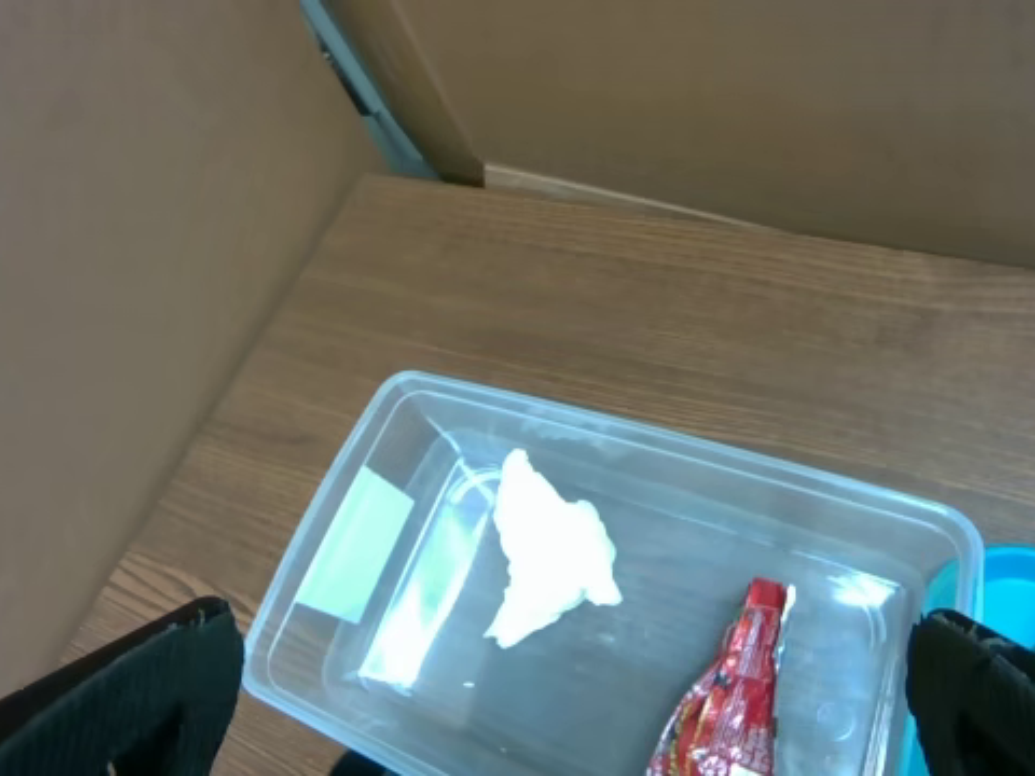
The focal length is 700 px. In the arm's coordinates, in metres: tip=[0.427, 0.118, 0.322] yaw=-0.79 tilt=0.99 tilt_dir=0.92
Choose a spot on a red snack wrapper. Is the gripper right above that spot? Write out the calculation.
Red snack wrapper: pixel (716, 742)
Going straight down, the gripper lands at: (698, 746)
Offset right in the picture ≈ 0.009 m
Offset up in the picture ≈ 0.002 m
Picture right, in the arm's axes = (cos(yaw), sin(yaw)) = (cos(-0.79), sin(-0.79)) = (0.704, -0.710)
Picture up, in the arm's axes = (-sin(yaw), cos(yaw)) = (0.710, 0.704)
Move = offset right · picture right + offset up · picture up = 0.009 · (0.704, -0.710) + 0.002 · (0.710, 0.704) = (0.008, -0.005) m
New position = tip + move = (0.427, 0.118) + (0.008, -0.005) = (0.435, 0.113) m
Distance to move = √(0.008² + (-0.005)²) = 0.009 m
Lined up (within 0.02 m)? 0.009 < 0.02, so yes
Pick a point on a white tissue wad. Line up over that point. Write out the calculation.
White tissue wad: pixel (555, 539)
Going straight down, the gripper lands at: (698, 746)
Offset right in the picture ≈ -0.070 m
Offset up in the picture ≈ 0.104 m
Picture right, in the arm's axes = (cos(yaw), sin(yaw)) = (cos(-0.79), sin(-0.79)) = (0.704, -0.710)
Picture up, in the arm's axes = (-sin(yaw), cos(yaw)) = (0.710, 0.704)
Move = offset right · picture right + offset up · picture up = -0.070 · (0.704, -0.710) + 0.104 · (0.710, 0.704) = (0.025, 0.123) m
New position = tip + move = (0.427, 0.118) + (0.025, 0.123) = (0.452, 0.241) m
Distance to move = √(0.025² + 0.123²) = 0.126 m
Lined up before moving (within 0.02 m)? 0.126 ≥ 0.02, so no
